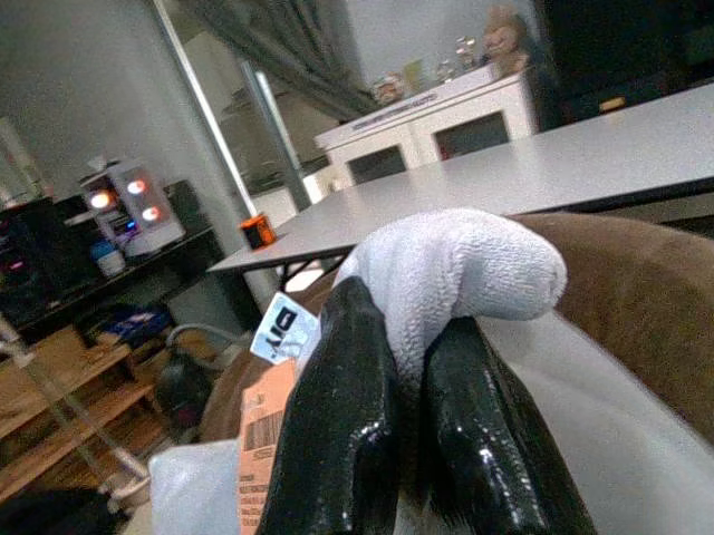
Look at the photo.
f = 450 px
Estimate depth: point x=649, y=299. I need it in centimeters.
48.1
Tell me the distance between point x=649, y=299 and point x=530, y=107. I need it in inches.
35.7
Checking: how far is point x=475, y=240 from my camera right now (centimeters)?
7.5
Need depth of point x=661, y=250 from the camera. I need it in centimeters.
49.7
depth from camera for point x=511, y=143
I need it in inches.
49.2
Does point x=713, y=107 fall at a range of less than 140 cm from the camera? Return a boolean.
True
